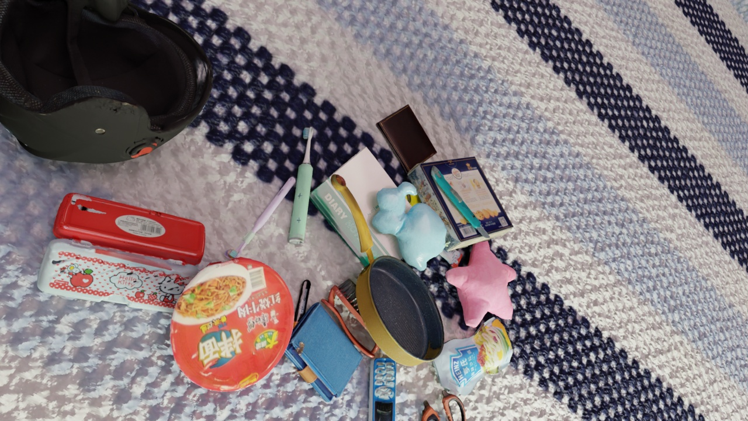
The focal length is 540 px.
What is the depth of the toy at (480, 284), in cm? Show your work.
Edges: (476, 242), (510, 319)
Actual size parallel to the image plane ≈ 17.0 cm
Size in pixels = sqrt((510 - 476)^2 + (319 - 242)^2) = 84 px
Depth = focal length * actual size / size in pixels = 540 * 17.0 / 84 = 109.3 cm
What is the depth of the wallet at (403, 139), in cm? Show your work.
Edges: (391, 113), (422, 163)
Actual size parallel to the image plane ≈ 12.1 cm
Size in pixels = sqrt((422 - 391)^2 + (163 - 113)^2) = 59 px
Depth = focal length * actual size / size in pixels = 540 * 12.1 / 59 = 110.7 cm
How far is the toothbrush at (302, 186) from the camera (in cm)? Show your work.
Edges: (310, 127), (295, 244)
Actual size parallel to the image plane ≈ 21.1 cm
Size in pixels = sqrt((310 - 295)^2 + (244 - 127)^2) = 118 px
Depth = focal length * actual size / size in pixels = 540 * 21.1 / 118 = 96.6 cm
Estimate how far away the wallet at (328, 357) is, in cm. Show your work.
Edges: (299, 321), (350, 379)
Actual size parallel to the image plane ≈ 12.9 cm
Size in pixels = sqrt((350 - 299)^2 + (379 - 321)^2) = 77 px
Depth = focal length * actual size / size in pixels = 540 * 12.9 / 77 = 90.5 cm
